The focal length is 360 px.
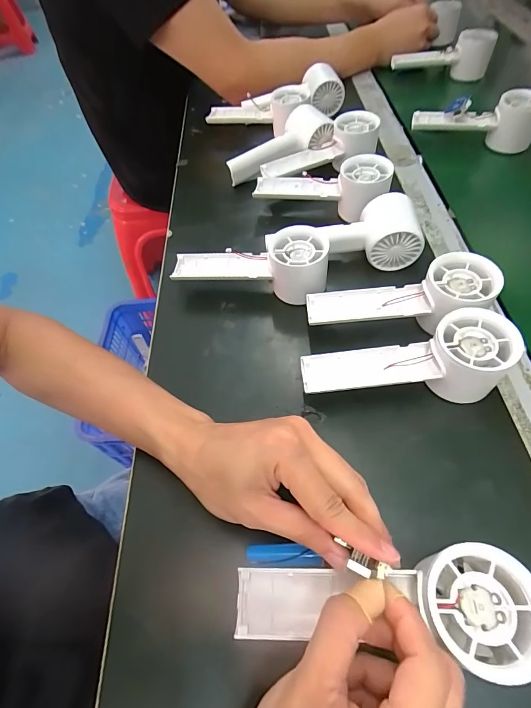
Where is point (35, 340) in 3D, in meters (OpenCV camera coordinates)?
(-0.195, -0.011, 0.310)

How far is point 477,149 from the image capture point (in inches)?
20.46

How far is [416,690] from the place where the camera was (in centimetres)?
14.7

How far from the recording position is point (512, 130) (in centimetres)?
48.6

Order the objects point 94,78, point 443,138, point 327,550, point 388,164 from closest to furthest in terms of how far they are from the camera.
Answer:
1. point 327,550
2. point 388,164
3. point 443,138
4. point 94,78

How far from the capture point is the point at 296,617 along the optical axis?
21.0cm

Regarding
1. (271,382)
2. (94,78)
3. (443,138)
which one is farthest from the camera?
(94,78)

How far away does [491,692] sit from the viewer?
208mm

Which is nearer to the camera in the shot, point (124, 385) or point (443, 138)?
point (124, 385)

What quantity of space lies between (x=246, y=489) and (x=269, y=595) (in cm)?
6.9

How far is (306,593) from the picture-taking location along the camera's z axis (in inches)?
8.44

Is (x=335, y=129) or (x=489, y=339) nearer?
(x=489, y=339)

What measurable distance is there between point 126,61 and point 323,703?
2.575 feet

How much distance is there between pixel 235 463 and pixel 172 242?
341 mm

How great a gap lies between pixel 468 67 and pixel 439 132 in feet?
0.799

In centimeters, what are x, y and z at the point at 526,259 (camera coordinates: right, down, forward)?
(46.1, -16.6, 64.3)

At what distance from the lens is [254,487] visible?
20.7cm

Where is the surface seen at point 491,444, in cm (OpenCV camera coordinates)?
(17.3, 6.9, 27.9)

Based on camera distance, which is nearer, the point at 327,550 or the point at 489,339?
the point at 327,550

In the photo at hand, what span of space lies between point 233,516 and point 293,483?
4.5cm

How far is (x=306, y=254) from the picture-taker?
35.1 centimetres

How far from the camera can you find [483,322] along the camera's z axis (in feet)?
0.929

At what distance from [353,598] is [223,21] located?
775 millimetres
